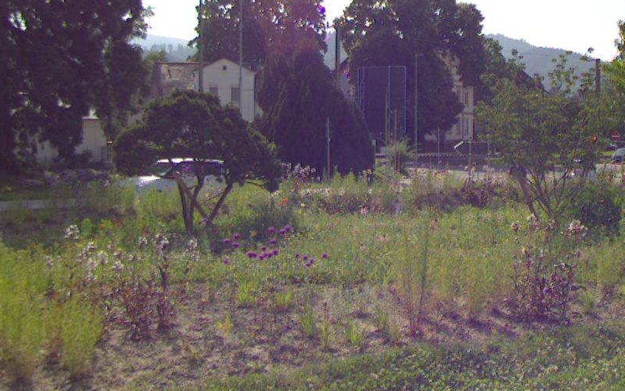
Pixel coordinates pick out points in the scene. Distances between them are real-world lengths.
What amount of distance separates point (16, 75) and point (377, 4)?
162 feet

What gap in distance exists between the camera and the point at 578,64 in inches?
463

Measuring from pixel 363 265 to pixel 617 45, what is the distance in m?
11.1

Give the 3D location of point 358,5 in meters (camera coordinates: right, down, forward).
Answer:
(4.84, -18.87, 77.67)

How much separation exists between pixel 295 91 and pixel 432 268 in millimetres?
37002

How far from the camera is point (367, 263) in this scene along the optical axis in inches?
330

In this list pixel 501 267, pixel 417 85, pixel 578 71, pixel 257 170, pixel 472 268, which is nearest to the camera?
pixel 472 268

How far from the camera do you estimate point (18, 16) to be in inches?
1489

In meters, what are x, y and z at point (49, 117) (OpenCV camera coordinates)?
(-11.60, -3.40, 34.81)

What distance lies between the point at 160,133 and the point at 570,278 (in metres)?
6.63

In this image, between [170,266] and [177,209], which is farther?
[177,209]

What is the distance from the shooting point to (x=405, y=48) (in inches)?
2981

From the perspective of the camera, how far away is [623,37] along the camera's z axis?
54.5ft

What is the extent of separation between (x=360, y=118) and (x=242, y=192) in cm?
3041

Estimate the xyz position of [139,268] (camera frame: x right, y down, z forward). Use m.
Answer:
(-1.75, 0.70, 8.02)

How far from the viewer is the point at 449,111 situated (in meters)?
78.7

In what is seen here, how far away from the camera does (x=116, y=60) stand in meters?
38.1

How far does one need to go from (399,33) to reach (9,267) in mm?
72202

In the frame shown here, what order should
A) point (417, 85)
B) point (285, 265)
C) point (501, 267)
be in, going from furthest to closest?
point (417, 85) → point (285, 265) → point (501, 267)

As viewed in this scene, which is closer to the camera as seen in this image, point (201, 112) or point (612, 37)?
point (201, 112)

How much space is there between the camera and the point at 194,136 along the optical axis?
1203 cm

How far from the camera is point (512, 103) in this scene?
462 inches

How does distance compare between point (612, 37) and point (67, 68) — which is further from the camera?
point (67, 68)
